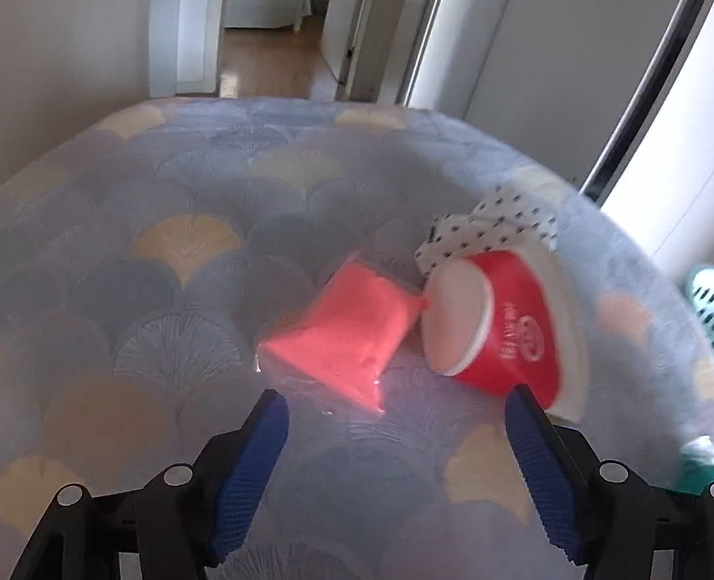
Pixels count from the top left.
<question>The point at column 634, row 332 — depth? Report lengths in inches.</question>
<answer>About 8.4 inches</answer>
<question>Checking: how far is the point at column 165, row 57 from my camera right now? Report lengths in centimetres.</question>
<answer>About 177.1 centimetres</answer>
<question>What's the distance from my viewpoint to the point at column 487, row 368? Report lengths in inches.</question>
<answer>About 5.9 inches</answer>
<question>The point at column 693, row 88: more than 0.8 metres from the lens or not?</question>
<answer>No</answer>
